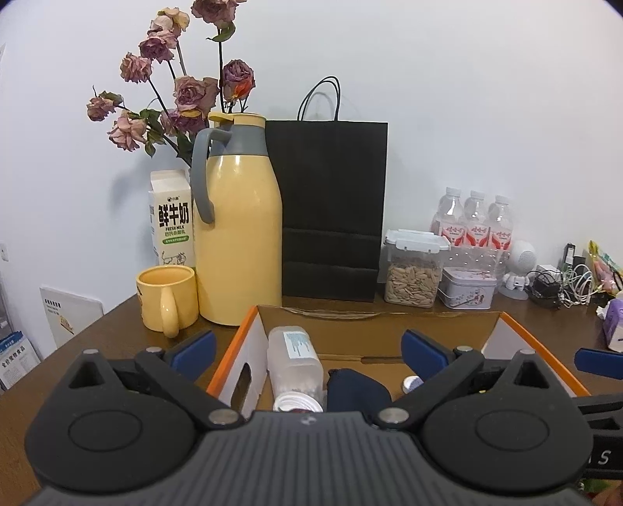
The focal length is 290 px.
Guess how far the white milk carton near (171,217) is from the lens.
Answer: 47.6 centimeters from the camera.
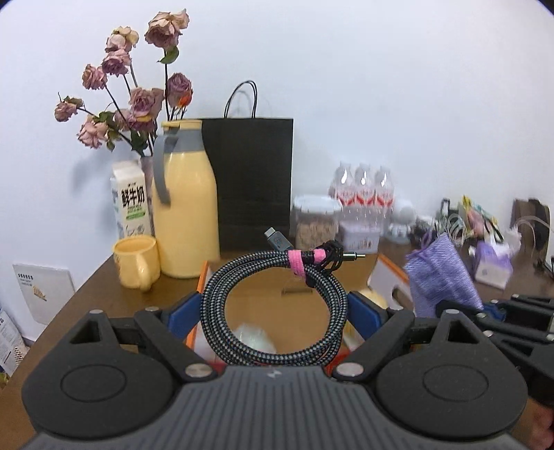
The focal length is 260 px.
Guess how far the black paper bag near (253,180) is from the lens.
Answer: 60.0 centimeters from the camera.
